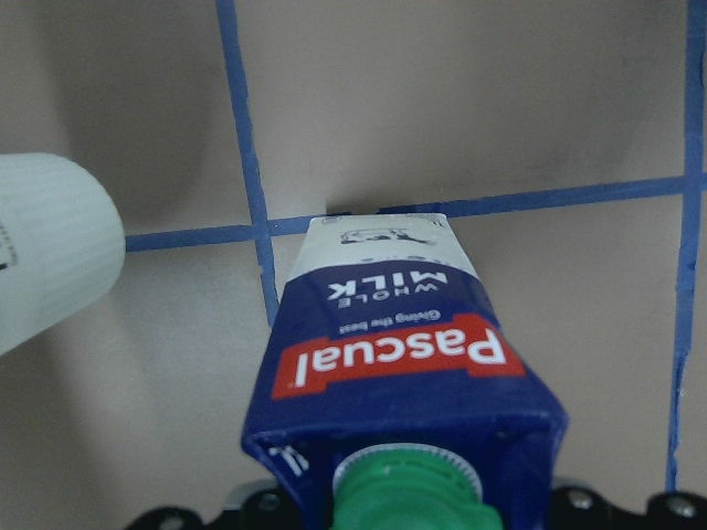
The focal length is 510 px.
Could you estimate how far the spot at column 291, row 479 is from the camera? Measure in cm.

11.5 cm

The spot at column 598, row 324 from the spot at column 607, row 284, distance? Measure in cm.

2.5 cm

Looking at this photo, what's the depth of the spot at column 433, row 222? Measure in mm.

248 mm

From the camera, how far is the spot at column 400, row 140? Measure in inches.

11.3 in

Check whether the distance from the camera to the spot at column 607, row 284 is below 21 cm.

no

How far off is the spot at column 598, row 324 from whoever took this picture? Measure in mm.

309 mm

